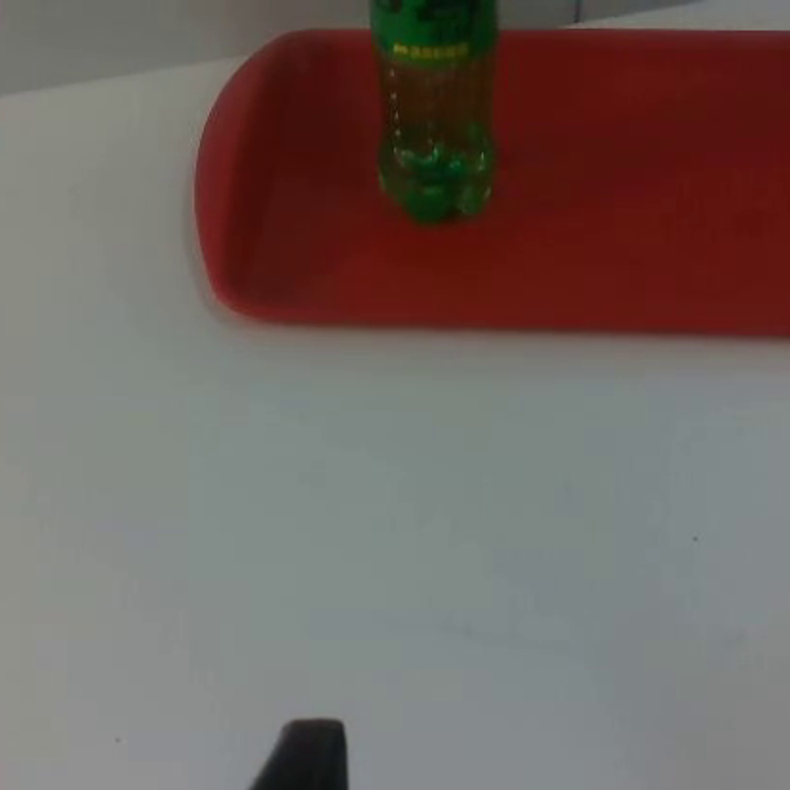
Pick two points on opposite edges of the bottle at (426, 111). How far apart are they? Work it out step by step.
Actual size: about 5.2 cm
Opposite edges: (385, 111), (490, 111)
Size in pixels = 490 - 385 = 105 px
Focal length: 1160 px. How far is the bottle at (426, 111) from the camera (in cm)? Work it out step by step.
Depth = focal length * actual size / size in pixels = 1160 * 5.2 / 105 = 57.4 cm
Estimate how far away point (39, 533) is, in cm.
50.3
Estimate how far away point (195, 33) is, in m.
0.72
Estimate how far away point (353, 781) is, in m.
0.43
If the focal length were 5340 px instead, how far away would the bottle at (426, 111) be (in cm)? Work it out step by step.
Depth = focal length * actual size / size in pixels = 5340 * 5.2 / 105 = 264.5 cm
